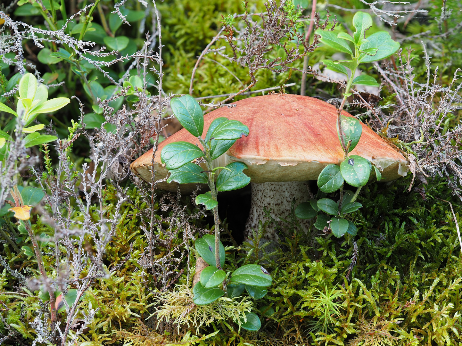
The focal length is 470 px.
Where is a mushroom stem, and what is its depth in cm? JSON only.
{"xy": [276, 207], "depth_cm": 26.3}
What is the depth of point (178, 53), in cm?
38.2
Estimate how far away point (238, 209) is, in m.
0.30
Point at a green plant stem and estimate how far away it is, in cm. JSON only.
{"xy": [213, 196], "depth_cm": 20.0}
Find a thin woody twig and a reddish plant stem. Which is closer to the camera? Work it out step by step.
Thin woody twig: at (246, 93), depth ≈ 30.2 cm
Reddish plant stem: at (42, 270), depth ≈ 20.7 cm
Comparison: 20.7 < 30.2
Closer: reddish plant stem
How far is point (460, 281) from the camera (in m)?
0.23
